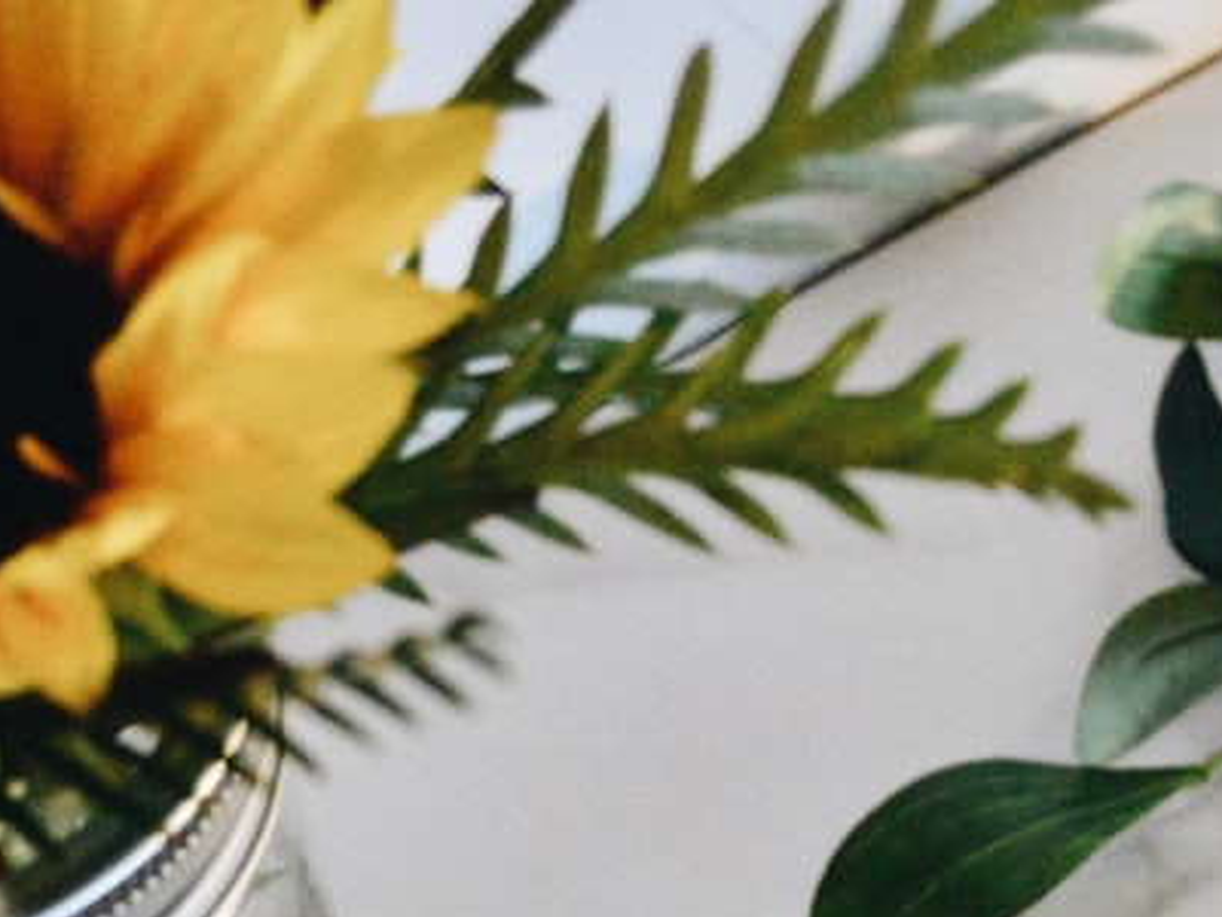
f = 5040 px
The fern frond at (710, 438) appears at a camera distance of 16.7 in.
